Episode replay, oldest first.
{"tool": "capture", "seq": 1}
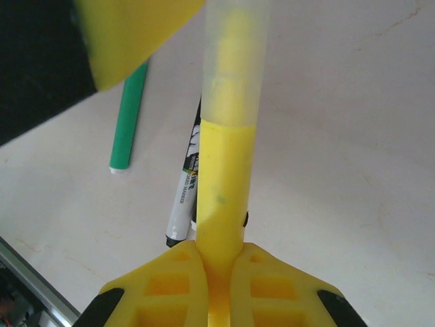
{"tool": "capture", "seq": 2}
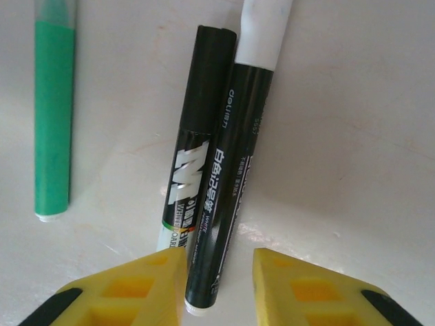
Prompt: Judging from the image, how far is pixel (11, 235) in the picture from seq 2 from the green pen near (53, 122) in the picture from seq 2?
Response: Best guess: 9.8 cm.

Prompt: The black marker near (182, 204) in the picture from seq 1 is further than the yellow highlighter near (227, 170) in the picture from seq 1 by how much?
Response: Just about 13.1 cm.

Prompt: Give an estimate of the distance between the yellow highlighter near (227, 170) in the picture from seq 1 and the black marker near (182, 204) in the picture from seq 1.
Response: It's about 13.7 cm.

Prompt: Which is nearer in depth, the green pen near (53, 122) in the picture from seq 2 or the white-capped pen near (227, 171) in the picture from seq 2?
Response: The white-capped pen is closer.

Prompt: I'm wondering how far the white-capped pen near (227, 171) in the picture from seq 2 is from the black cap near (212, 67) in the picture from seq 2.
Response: They're about 3.9 cm apart.

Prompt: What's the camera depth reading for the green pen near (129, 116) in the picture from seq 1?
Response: Depth: 22.7 cm.

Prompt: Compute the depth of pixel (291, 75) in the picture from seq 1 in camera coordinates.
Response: It's roughly 17.8 cm from the lens.

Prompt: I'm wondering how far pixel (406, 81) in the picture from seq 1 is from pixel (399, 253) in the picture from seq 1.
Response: Close to 10.1 cm.

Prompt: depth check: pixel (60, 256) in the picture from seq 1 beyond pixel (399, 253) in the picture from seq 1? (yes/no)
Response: Yes

